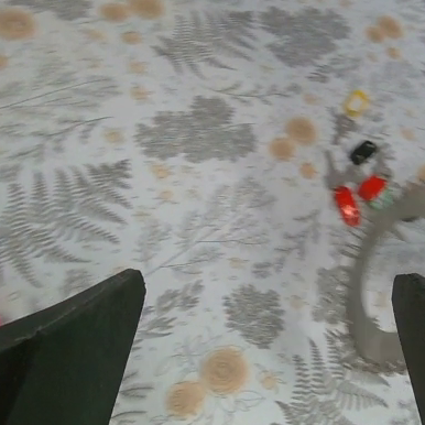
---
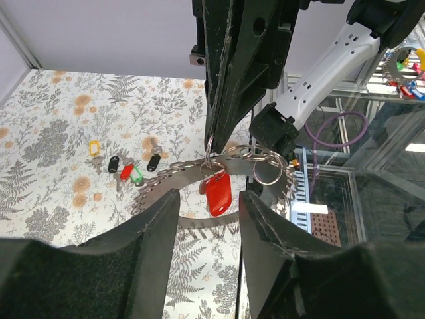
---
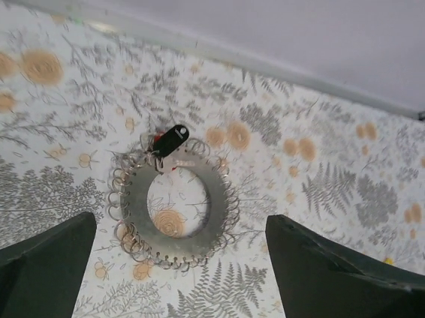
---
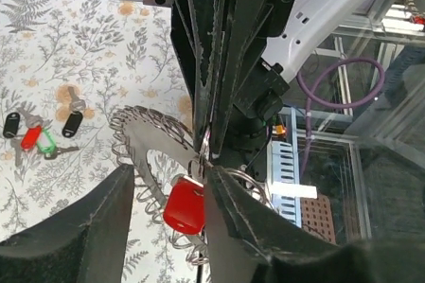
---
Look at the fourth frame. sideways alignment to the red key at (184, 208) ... Right: 0.8 cm
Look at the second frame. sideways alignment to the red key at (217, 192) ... Right: 0.6 cm
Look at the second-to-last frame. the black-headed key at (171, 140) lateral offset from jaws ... Left: 1.3 cm
